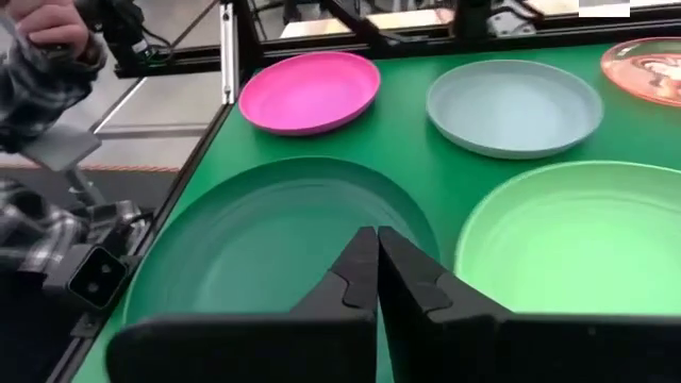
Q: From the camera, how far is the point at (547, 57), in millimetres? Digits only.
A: 477
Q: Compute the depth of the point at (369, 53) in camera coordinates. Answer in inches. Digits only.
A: 21.4
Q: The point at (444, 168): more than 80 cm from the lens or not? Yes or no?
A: no
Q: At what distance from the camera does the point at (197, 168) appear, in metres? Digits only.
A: 0.419
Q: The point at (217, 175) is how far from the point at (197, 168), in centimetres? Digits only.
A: 3.4
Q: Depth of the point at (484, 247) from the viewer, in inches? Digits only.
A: 10.3
